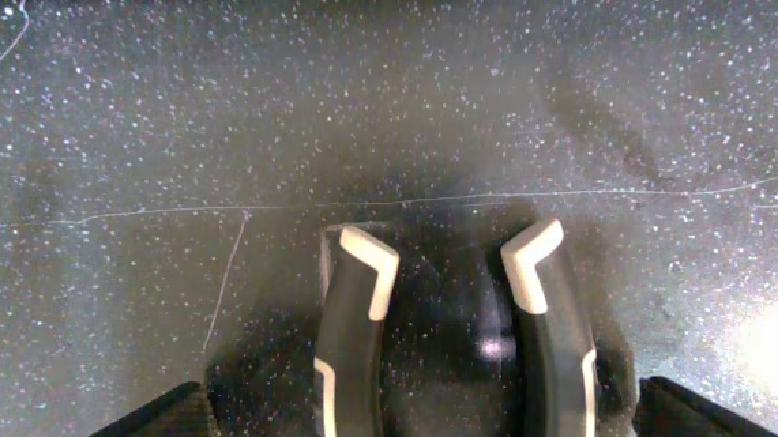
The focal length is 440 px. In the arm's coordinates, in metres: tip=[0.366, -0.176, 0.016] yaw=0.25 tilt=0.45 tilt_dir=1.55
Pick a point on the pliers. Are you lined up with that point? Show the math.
Pliers: pixel (345, 339)
Going straight down, the gripper lands at: (414, 405)
Offset right in the image ~ -0.014 m
Offset up in the image ~ 0.019 m
Image right, in the arm's axes = (cos(yaw), sin(yaw)) = (cos(0.25), sin(0.25)) = (0.969, 0.247)
Image up, in the arm's axes = (-sin(yaw), cos(yaw)) = (-0.247, 0.969)
Move = offset right * image right + offset up * image up = -0.014 * (0.969, 0.247) + 0.019 * (-0.247, 0.969) = (-0.018, 0.015) m
Goal = tip + move = (0.366, -0.176) + (-0.018, 0.015) = (0.348, -0.161) m
Distance to move = sqrt((-0.018)**2 + 0.015**2) = 0.023 m
Lined up (within 0.02 m)? 0.023 >= 0.02, so no
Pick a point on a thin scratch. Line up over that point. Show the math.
Thin scratch: pixel (624, 191)
Going straight down, the gripper lands at: (414, 405)
Offset right in the image ~ 0.046 m
Offset up in the image ~ 0.048 m
Image right, in the arm's axes = (cos(yaw), sin(yaw)) = (cos(0.25), sin(0.25)) = (0.969, 0.247)
Image up, in the arm's axes = (-sin(yaw), cos(yaw)) = (-0.247, 0.969)
Move = offset right * image right + offset up * image up = 0.046 * (0.969, 0.247) + 0.048 * (-0.247, 0.969) = (0.033, 0.058) m
Goal = tip + move = (0.366, -0.176) + (0.033, 0.058) = (0.399, -0.118) m
Distance to move = sqrt(0.033**2 + 0.058**2) = 0.067 m
Lined up already (within 0.02 m)? 0.067 >= 0.02, so no
